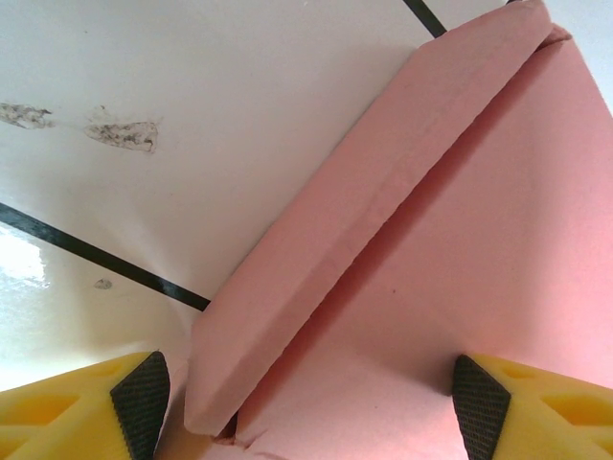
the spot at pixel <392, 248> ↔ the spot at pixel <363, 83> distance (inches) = 2.0
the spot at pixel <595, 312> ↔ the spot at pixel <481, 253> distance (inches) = 1.8
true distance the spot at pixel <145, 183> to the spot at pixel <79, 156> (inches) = 0.6
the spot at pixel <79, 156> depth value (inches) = 3.4
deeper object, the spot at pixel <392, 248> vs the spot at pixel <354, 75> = spot at pixel <354, 75>
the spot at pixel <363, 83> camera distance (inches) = 4.0
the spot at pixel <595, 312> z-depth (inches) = 3.9
